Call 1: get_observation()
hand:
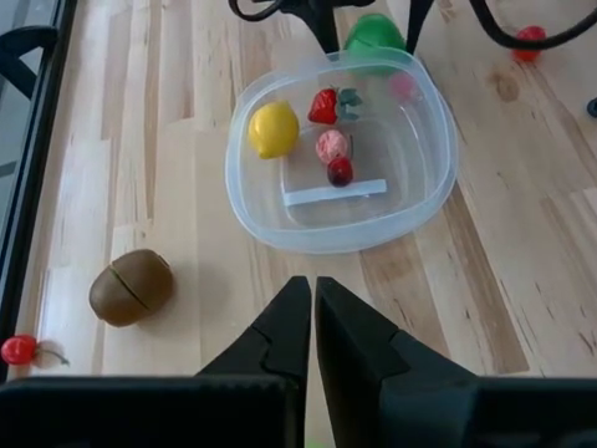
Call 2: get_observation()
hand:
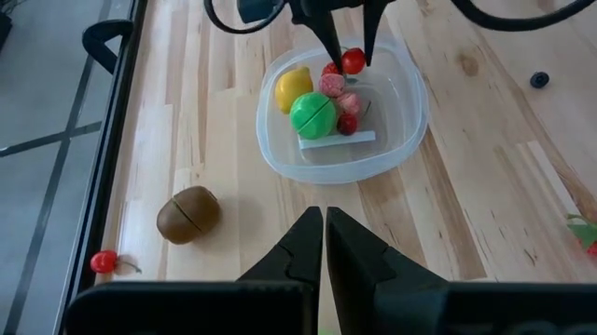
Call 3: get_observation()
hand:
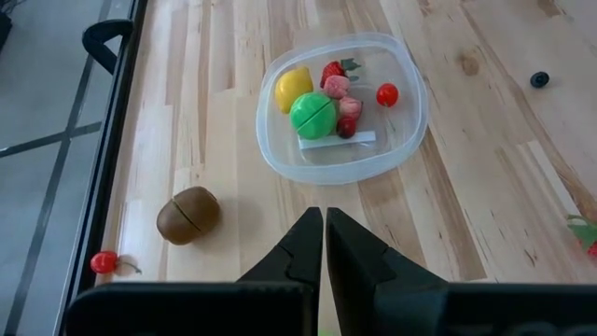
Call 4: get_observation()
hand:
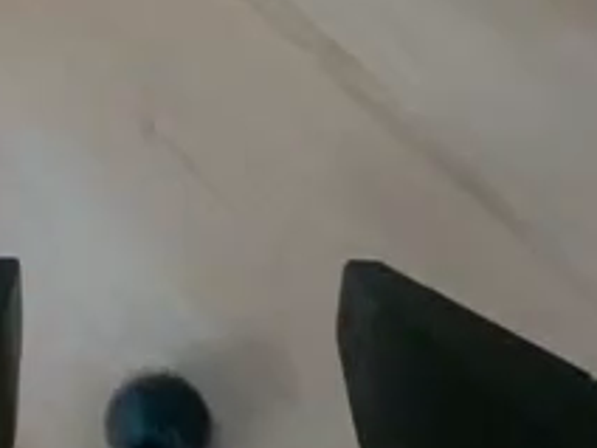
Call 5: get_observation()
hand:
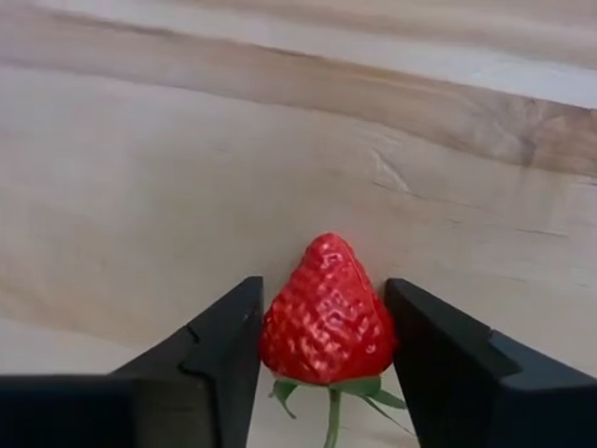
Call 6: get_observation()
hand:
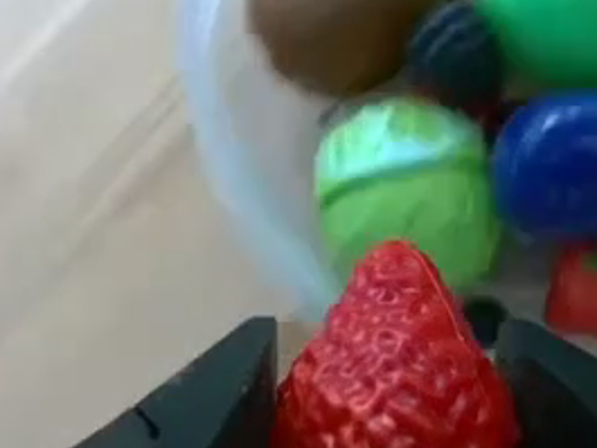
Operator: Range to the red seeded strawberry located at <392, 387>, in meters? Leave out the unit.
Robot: 0.087
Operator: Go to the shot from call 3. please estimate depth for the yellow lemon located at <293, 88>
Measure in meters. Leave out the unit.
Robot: 0.344
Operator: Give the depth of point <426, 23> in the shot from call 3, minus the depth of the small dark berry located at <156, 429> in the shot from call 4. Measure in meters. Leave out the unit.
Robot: 0.247
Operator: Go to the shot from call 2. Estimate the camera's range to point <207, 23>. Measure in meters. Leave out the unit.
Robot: 0.491
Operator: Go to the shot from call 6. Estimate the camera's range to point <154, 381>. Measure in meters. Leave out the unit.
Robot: 0.244
